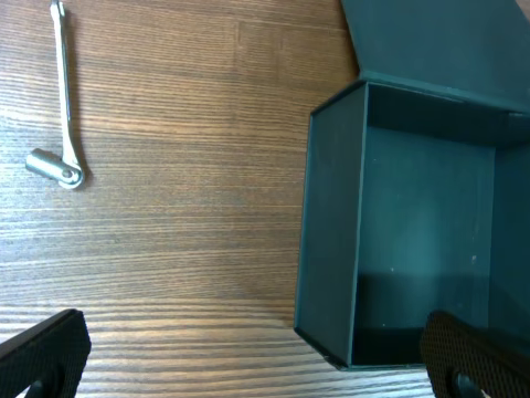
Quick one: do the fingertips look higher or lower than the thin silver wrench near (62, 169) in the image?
The fingertips are lower in the image.
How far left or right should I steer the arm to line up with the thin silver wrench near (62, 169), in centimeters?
About 13 cm to the left, I think.
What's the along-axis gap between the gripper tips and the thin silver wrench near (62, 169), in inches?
6 in forward.
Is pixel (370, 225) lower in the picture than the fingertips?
No.
